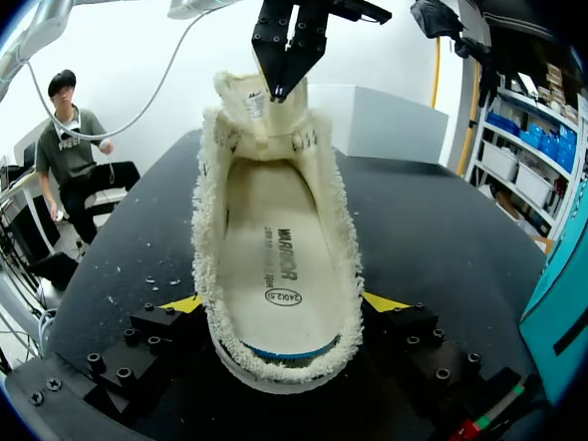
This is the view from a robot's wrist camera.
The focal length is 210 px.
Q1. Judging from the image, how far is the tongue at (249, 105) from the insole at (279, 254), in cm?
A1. 13 centimeters

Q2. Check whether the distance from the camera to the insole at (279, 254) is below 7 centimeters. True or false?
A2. false

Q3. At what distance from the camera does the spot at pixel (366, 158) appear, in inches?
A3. 16 inches

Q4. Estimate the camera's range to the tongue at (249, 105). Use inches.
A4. 6 inches

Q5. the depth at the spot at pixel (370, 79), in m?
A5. 1.39 meters

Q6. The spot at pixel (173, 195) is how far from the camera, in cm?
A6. 23 centimeters

